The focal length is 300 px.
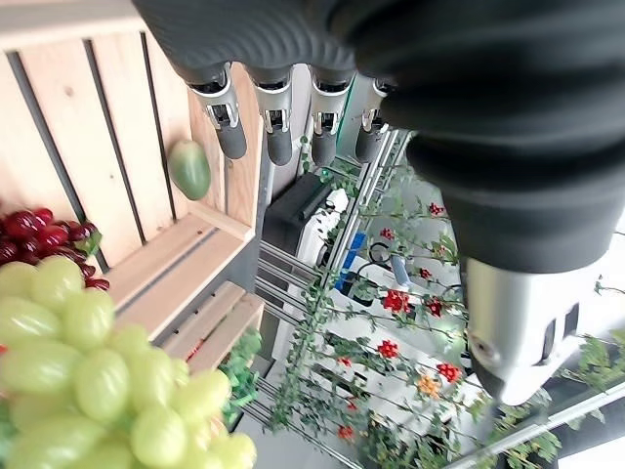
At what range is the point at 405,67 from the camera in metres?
0.06

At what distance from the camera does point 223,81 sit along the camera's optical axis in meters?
0.12

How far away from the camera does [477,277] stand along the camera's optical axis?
0.336 feet

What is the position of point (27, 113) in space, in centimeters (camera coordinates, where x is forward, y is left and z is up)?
(24.3, 23.2, 11.0)

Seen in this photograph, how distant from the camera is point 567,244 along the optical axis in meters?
0.08

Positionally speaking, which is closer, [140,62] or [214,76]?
[214,76]

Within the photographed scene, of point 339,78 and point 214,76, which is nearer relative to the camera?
point 214,76

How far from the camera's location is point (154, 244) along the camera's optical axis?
42.7 cm

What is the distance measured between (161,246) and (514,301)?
0.44 meters

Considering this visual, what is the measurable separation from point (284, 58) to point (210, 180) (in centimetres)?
38.7

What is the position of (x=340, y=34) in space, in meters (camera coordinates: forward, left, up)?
(0.065, -0.005, 0.046)

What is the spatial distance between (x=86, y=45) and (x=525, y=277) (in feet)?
1.16

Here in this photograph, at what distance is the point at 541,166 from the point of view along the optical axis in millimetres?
60

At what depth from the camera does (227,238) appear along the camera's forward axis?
1.602 ft

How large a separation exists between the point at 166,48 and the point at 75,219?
30.8cm

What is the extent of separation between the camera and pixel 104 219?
344mm

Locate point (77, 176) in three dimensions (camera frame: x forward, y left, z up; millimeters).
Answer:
(299, 235, 73)

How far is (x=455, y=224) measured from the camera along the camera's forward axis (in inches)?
3.77

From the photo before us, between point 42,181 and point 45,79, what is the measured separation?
8.6cm

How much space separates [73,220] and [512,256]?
378 millimetres

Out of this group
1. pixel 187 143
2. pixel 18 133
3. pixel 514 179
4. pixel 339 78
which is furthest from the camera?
pixel 187 143

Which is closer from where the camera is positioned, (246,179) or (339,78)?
(339,78)

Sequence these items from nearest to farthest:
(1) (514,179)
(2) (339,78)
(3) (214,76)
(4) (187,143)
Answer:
(1) (514,179) < (3) (214,76) < (2) (339,78) < (4) (187,143)
